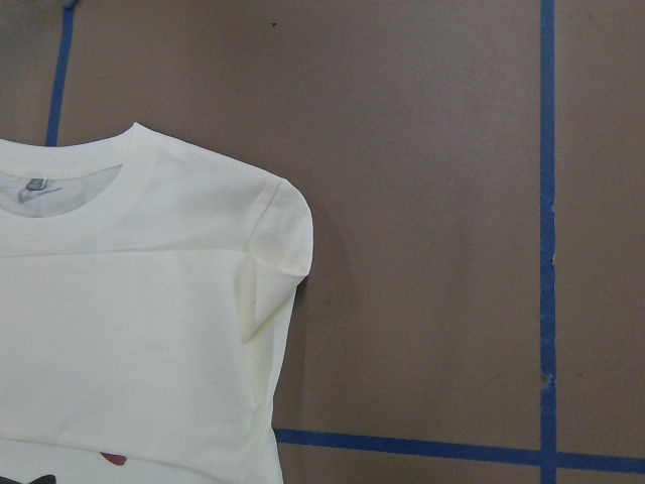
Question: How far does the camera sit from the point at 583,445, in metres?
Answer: I'd estimate 0.313 metres.

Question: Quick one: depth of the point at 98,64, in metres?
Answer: Looks like 0.401 metres.

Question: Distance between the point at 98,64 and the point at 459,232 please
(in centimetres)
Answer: approx 33.3 centimetres

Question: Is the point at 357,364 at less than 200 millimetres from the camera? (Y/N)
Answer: N

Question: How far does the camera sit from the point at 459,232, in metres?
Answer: Roughly 0.343 metres from the viewpoint.

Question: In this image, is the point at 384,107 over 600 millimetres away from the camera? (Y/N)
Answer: N

